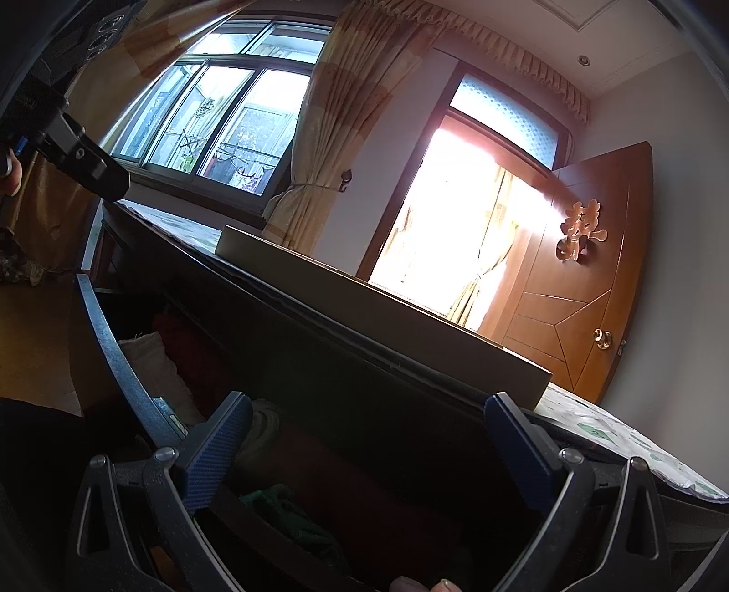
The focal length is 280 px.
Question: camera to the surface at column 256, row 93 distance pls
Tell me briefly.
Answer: Maybe 1.23 m.

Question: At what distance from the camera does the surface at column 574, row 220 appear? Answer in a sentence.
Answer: The surface at column 574, row 220 sits about 0.91 m away.

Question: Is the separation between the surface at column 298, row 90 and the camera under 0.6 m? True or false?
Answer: false

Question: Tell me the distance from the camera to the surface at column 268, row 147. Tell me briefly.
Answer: Close to 1.31 m.

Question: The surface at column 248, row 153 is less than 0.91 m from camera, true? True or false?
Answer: false

